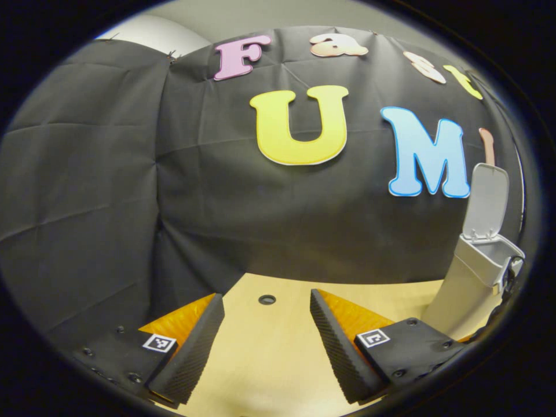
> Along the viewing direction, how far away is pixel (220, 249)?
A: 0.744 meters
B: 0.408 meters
A
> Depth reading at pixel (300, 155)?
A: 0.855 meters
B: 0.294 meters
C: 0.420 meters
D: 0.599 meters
D
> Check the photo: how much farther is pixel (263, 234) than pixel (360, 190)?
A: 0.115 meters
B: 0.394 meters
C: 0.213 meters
A
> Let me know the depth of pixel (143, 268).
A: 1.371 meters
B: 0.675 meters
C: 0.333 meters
B
